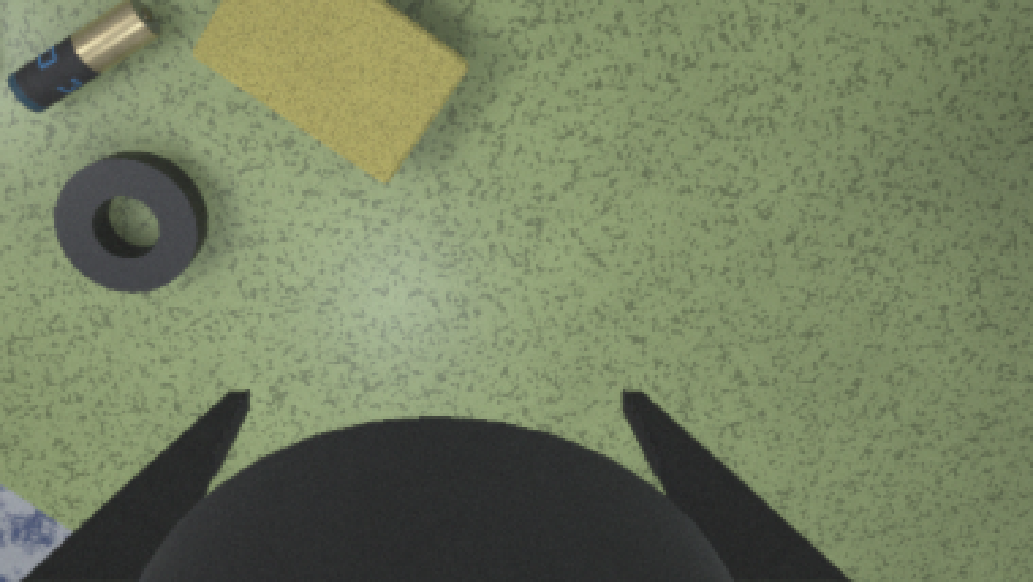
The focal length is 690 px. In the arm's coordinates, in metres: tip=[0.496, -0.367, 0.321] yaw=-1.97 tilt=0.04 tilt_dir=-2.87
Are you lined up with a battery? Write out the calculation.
Battery: at (85, 55)
Going straight down, the gripper lands at: (424, 158)
Error right in the picture ≈ -0.153 m
Error up in the picture ≈ 0.053 m
Picture right, in the arm's axes = (cos(yaw), sin(yaw)) = (cos(-1.97), sin(-1.97)) = (-0.389, -0.921)
Picture up, in the arm's axes = (-sin(yaw), cos(yaw)) = (0.921, -0.389)
Move = error right × picture right + error up × picture up = -0.153 × (-0.389, -0.921) + 0.053 × (0.921, -0.389) = (0.108, 0.120) m
New position = tip + move = (0.496, -0.367) + (0.108, 0.120) = (0.604, -0.247) m
Distance to move = √(0.108² + 0.120²) = 0.161 m
Lined up (within 0.02 m)? 0.161 ≥ 0.02, so no
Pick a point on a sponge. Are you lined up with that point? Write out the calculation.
Sponge: at (330, 53)
Going straight down, the gripper lands at: (424, 158)
Error right in the picture ≈ -0.041 m
Error up in the picture ≈ 0.054 m
Picture right, in the arm's axes = (cos(yaw), sin(yaw)) = (cos(-1.97), sin(-1.97)) = (-0.389, -0.921)
Picture up, in the arm's axes = (-sin(yaw), cos(yaw)) = (0.921, -0.389)
Move = error right × picture right + error up × picture up = -0.041 × (-0.389, -0.921) + 0.054 × (0.921, -0.389) = (0.066, 0.017) m
New position = tip + move = (0.496, -0.367) + (0.066, 0.017) = (0.562, -0.350) m
Distance to move = √(0.066² + 0.017²) = 0.068 m
Lined up (within 0.02 m)? 0.068 ≥ 0.02, so no
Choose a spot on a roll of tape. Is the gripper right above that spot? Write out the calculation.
Roll of tape: at (107, 246)
Going straight down, the gripper lands at: (424, 158)
Error right in the picture ≈ -0.158 m
Error up in the picture ≈ -0.040 m
Picture right, in the arm's axes = (cos(yaw), sin(yaw)) = (cos(-1.97), sin(-1.97)) = (-0.389, -0.921)
Picture up, in the arm's axes = (-sin(yaw), cos(yaw)) = (0.921, -0.389)
Move = error right × picture right + error up × picture up = -0.158 × (-0.389, -0.921) + (-0.040) × (0.921, -0.389) = (0.025, 0.161) m
New position = tip + move = (0.496, -0.367) + (0.025, 0.161) = (0.521, -0.206) m
Distance to move = √(0.025² + 0.161²) = 0.163 m
Lined up (within 0.02 m)? 0.163 ≥ 0.02, so no
